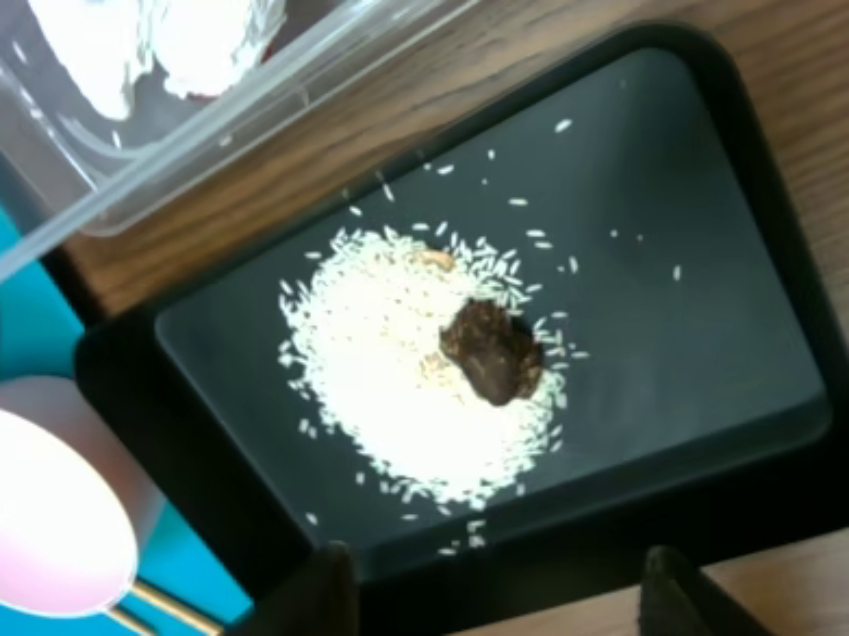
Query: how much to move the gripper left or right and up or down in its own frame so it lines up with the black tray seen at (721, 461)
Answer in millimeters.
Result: right: 92 millimeters; down: 100 millimeters
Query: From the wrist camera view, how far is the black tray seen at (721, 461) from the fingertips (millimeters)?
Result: approximately 217 millimeters
